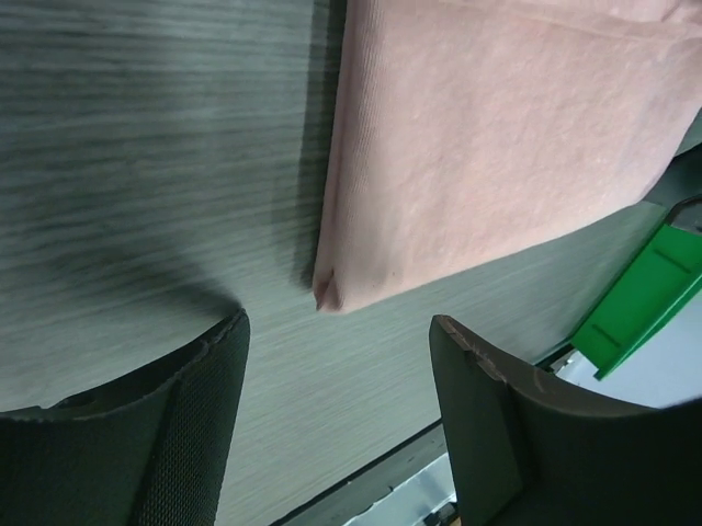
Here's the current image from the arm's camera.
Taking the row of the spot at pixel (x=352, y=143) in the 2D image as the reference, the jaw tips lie below it.
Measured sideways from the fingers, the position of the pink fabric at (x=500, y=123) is 5.4 cm to the right.
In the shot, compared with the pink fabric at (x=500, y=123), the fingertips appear lower.
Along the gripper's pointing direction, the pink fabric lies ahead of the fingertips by 4.8 cm.
